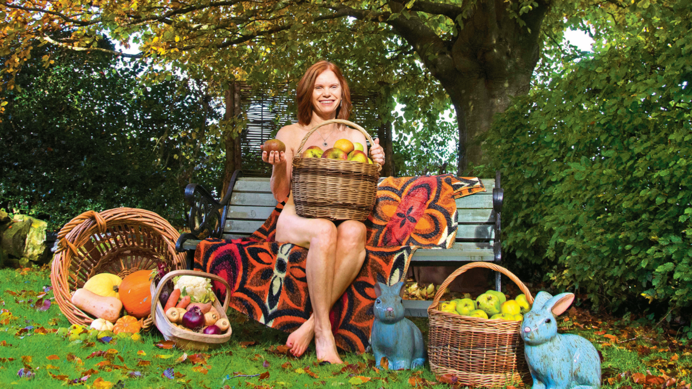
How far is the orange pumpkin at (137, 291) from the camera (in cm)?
310.4
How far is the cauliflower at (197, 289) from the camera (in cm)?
298.6
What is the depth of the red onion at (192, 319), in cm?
279.1
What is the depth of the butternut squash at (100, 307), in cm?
307.8
